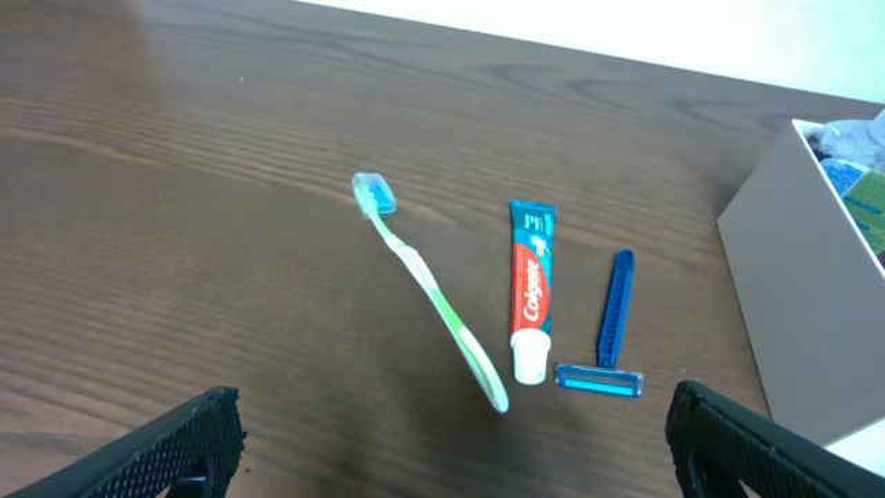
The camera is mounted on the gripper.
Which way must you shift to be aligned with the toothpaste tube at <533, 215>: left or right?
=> right
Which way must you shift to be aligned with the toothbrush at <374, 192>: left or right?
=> left
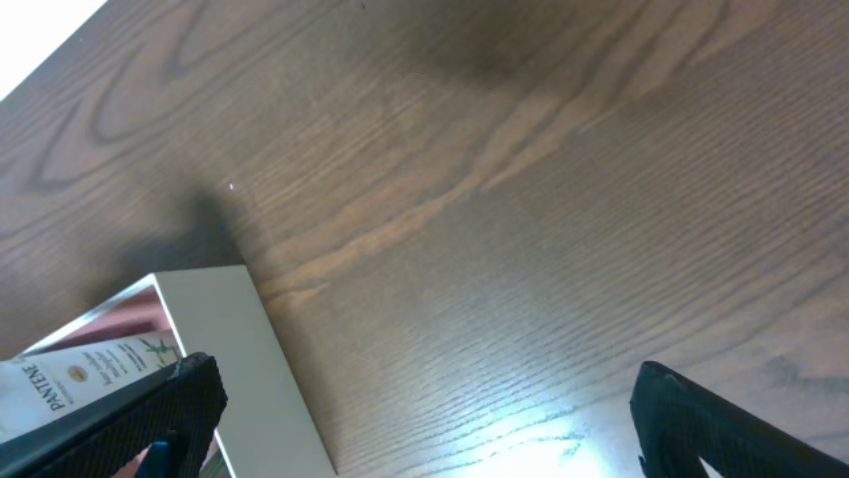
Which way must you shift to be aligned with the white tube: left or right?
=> left
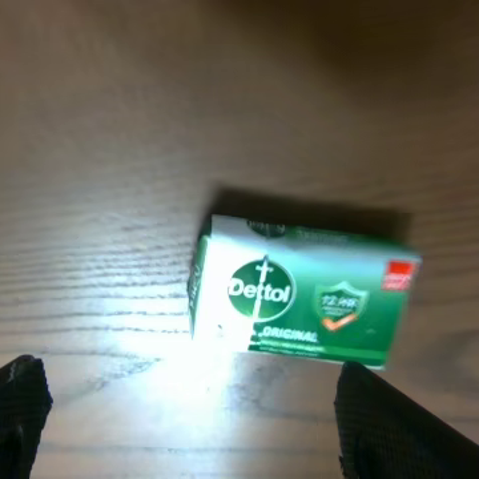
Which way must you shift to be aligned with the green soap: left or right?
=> right
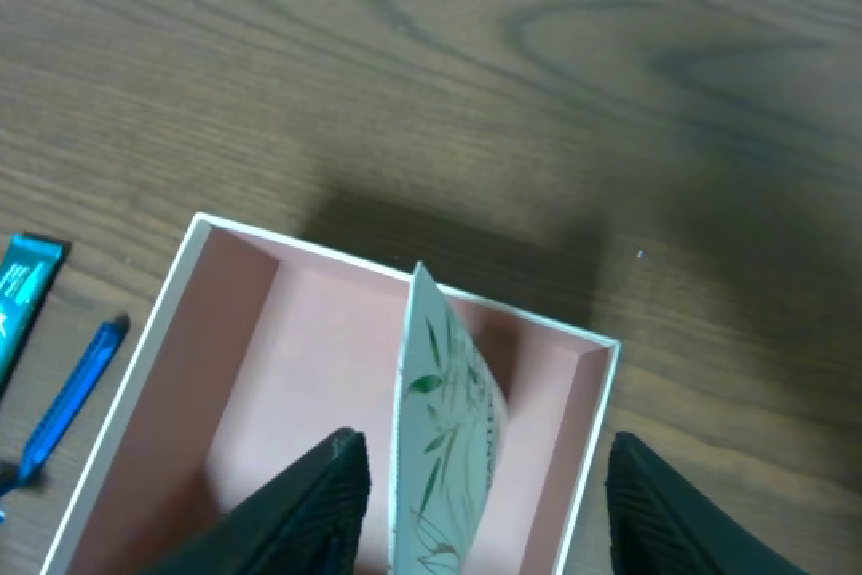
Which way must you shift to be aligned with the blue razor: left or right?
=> left
